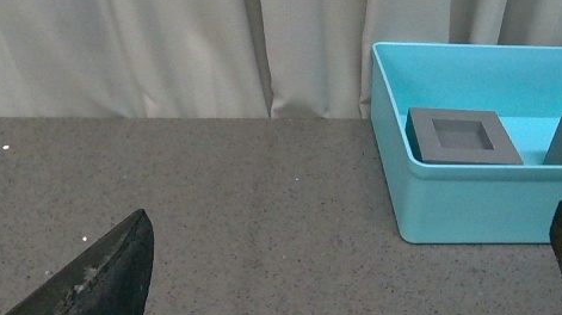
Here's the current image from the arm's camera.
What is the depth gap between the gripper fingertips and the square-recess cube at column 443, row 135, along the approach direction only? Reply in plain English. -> I'd say 13.1 in.
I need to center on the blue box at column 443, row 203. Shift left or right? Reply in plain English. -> Right, I think.
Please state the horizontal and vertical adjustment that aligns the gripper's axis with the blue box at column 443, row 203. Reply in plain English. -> The sideways and vertical offset from the gripper's axis to the blue box at column 443, row 203 is 4.5 in right and 7.6 in down.
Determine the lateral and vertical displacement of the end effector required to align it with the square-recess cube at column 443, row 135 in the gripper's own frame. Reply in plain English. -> Move the gripper 5.2 in right and 6.8 in down.
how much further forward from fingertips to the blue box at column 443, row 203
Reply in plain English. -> 9.8 in from the fingertips.
